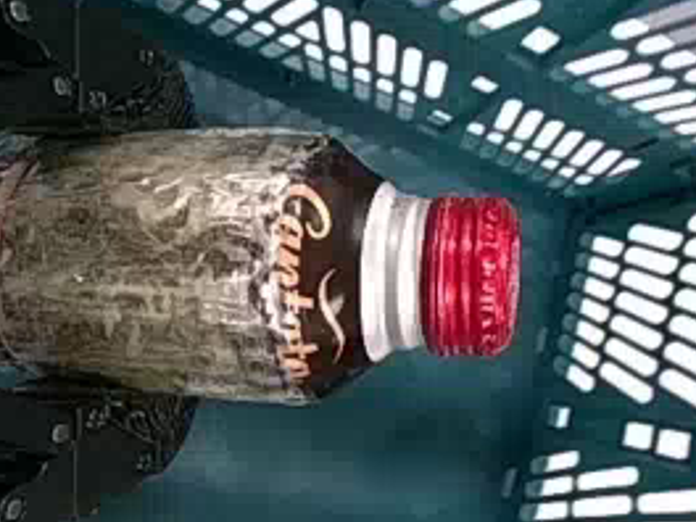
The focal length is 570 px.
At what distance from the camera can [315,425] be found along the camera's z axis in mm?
304

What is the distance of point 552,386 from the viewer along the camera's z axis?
314 mm

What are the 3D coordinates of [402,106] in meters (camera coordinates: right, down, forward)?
(0.030, -0.083, 0.307)

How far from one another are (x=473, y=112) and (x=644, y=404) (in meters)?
0.164

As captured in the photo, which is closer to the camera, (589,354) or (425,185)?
(589,354)

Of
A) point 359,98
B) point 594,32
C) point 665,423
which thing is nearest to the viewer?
point 594,32

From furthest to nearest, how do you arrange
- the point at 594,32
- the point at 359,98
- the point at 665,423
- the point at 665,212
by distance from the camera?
the point at 359,98 > the point at 665,212 > the point at 665,423 > the point at 594,32

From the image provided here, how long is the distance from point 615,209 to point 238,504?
25.7 cm

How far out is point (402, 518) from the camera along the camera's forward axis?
31.2cm

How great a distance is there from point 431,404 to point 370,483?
0.054 m

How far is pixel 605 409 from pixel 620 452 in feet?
0.075

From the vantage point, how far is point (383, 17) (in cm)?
23.9

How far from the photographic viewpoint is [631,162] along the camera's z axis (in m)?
0.277

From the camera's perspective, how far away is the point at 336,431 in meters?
0.307

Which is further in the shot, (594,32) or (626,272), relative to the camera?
(626,272)

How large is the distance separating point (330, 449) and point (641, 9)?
24.7cm

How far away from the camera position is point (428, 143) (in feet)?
1.084

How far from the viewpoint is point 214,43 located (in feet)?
1.004

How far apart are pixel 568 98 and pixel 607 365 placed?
0.441 feet

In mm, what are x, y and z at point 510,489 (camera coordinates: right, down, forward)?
(93, 131, 320)

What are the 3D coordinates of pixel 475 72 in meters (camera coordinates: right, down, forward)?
(0.058, -0.086, 0.254)

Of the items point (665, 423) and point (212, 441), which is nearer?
point (665, 423)

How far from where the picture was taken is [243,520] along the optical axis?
291 mm
